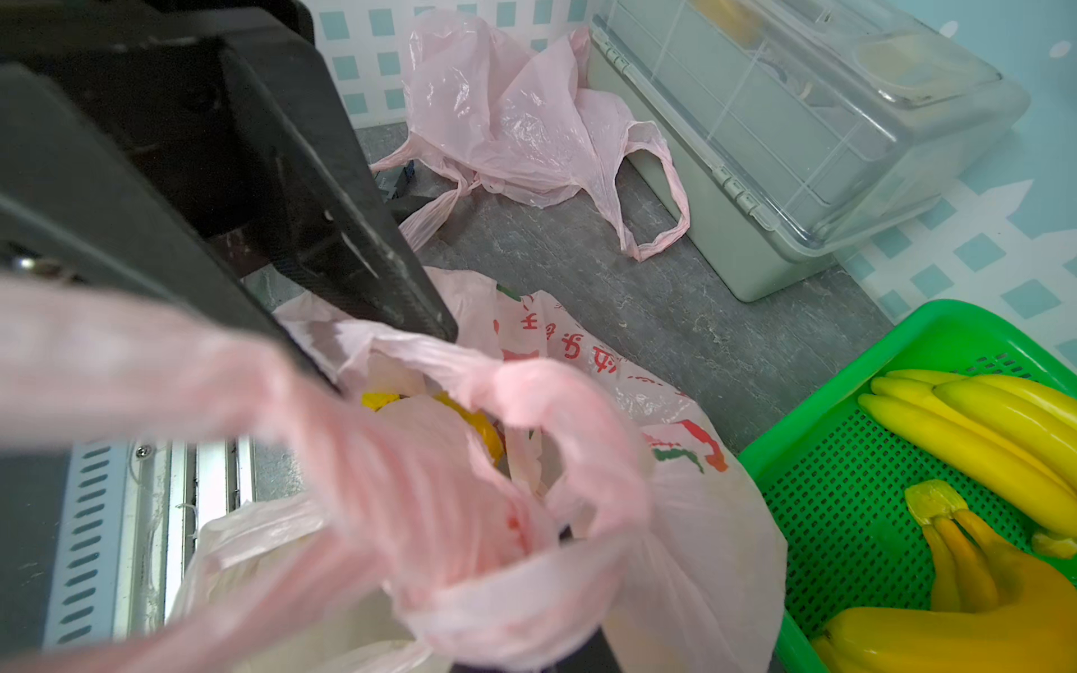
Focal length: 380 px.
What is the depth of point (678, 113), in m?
0.434
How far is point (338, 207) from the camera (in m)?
0.090
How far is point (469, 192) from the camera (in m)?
0.473
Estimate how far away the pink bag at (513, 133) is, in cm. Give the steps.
Physical size ≈ 30.4 cm
Edge pixels: (408, 128), (665, 141)
Apparent size = √((665 - 408)² + (141 - 128)²) = 257 px
Depth = focal length · physical size / apparent size = 380 · 30.4 / 257 = 44.9 cm
